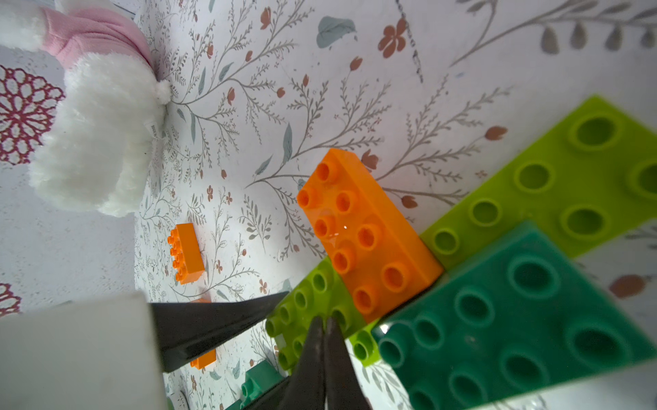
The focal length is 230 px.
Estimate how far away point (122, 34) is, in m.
0.326
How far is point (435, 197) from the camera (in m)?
0.111
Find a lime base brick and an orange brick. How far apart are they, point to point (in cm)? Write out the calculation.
Lime base brick: pixel (580, 182), depth ≈ 6.2 cm
Orange brick: pixel (386, 267), depth ≈ 7.8 cm
Gap across the image ≈ 5.5 cm
Depth gap = 7.8 − 6.2 = 1.6 cm
Straight-line distance = √(gap across the image² + depth gap²) = √(5.5² + 1.6²) = 5.7 cm
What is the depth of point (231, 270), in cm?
24.1
